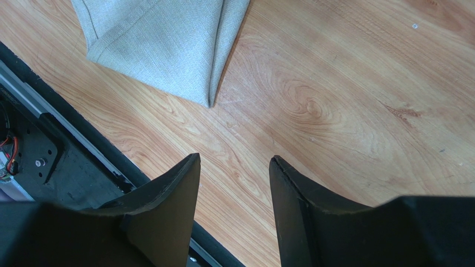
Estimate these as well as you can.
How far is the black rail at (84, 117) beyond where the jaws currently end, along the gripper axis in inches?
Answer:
Around 4.2 inches
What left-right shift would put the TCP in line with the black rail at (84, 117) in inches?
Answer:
Left 6.9 inches
